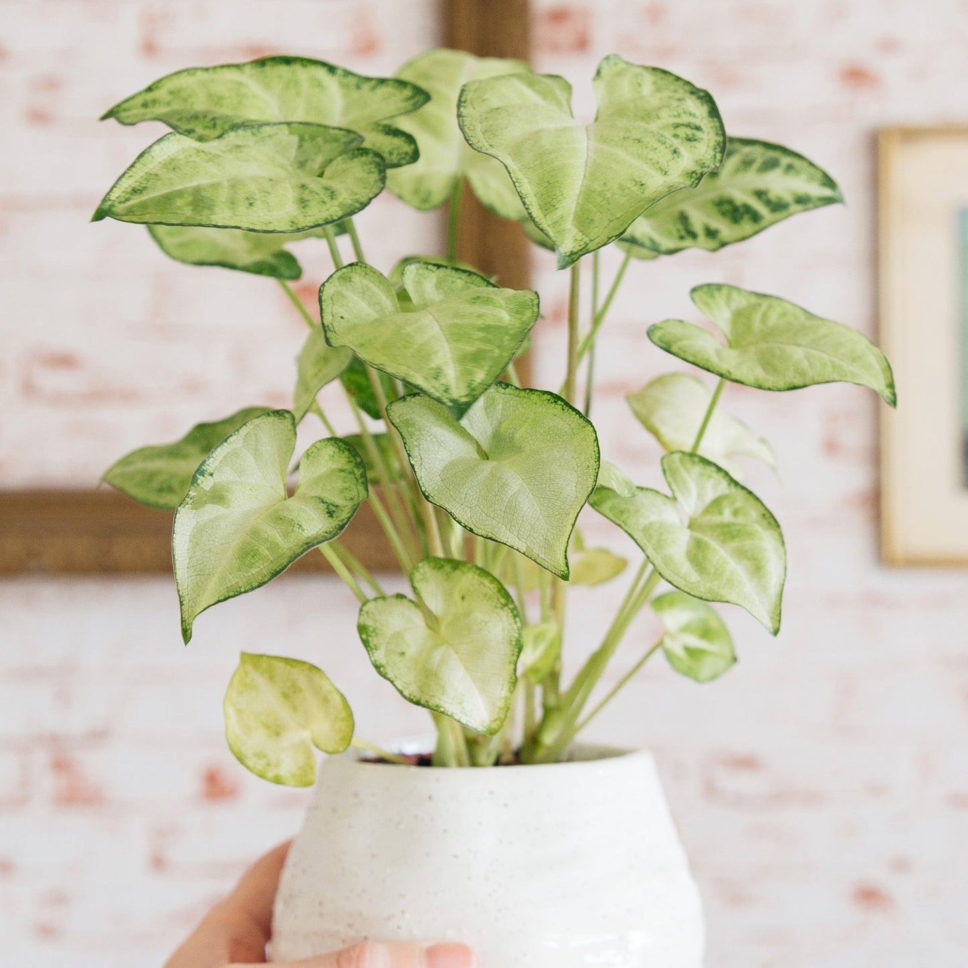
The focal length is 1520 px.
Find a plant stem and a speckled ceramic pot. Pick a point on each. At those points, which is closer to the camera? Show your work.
Plant stem: at (593, 672), depth ≈ 52.4 cm
Speckled ceramic pot: at (494, 865), depth ≈ 46.0 cm
Compare the depths: 46.0 < 52.4
Closer to the camera: speckled ceramic pot
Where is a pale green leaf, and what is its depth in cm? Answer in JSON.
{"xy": [278, 102], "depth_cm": 45.7}
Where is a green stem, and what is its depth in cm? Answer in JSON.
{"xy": [593, 350], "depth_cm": 52.4}
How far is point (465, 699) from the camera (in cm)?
42.9
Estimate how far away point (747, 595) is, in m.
0.449
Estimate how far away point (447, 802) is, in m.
0.465
